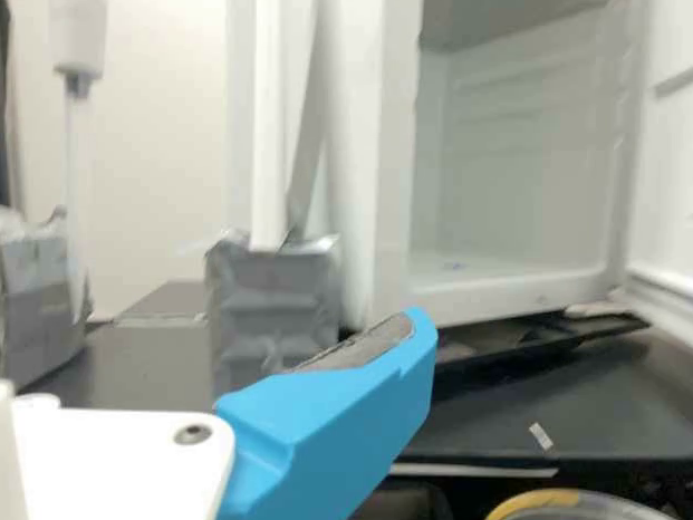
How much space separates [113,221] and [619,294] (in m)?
1.10

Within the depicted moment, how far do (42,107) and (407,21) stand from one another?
1158mm

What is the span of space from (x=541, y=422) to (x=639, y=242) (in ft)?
0.91

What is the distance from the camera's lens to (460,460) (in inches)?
11.56

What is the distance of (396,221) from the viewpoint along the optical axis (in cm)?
38.0

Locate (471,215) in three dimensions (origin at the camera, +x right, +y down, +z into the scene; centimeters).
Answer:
(18.6, -6.6, 72.2)

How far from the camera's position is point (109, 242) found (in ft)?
3.98

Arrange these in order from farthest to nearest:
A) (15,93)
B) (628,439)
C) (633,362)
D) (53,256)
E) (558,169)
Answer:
(15,93) > (558,169) > (633,362) > (53,256) > (628,439)

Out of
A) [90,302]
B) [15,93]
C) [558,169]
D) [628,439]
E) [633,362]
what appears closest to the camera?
[628,439]

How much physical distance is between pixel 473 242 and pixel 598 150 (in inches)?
8.49

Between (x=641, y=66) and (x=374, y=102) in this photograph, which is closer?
(x=374, y=102)

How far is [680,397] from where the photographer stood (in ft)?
1.25

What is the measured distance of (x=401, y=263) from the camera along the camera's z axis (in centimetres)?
38.7

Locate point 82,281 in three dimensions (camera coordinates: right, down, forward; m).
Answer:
(-0.191, 0.016, 0.356)

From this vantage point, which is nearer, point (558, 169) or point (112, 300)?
point (558, 169)

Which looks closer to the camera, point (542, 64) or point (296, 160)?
point (296, 160)

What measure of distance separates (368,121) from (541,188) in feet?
1.09

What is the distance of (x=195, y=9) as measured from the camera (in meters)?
1.15

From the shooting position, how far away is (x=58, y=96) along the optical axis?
118.9cm

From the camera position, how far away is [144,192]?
1201 mm

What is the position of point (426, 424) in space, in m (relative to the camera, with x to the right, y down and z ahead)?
(0.054, 0.111, 0.330)

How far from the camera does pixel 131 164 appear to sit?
1190 millimetres

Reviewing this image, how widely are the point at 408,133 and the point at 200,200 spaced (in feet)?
3.07
